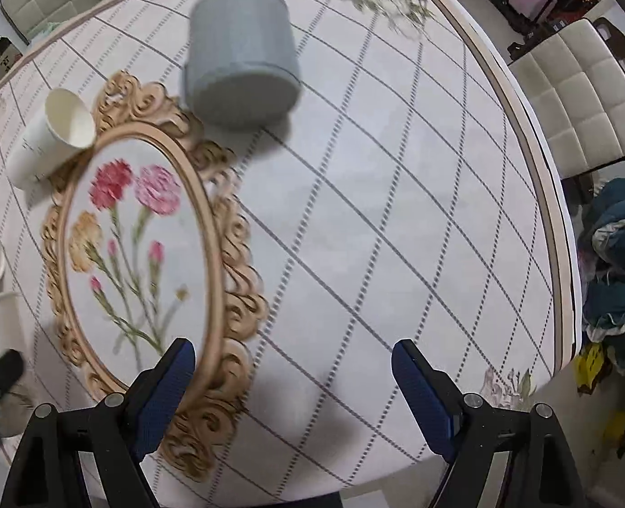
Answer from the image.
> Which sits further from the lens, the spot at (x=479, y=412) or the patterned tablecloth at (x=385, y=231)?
patterned tablecloth at (x=385, y=231)
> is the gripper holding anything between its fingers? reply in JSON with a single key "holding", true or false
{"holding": false}
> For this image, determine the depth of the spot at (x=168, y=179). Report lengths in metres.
0.194
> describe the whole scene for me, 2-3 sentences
A two-fingered black gripper is open over a table with a white diamond-lattice surface and a printed or decorative oval floral panel in an ornate gold frame. A grey cylindrical container and a white cup lying on its side are near the top left. A tufted pale chair and some dark fabric are visible past the table's right edge.
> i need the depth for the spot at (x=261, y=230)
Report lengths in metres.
0.199
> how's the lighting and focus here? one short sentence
Bright enough with soft shadows, but the image is slightly soft.
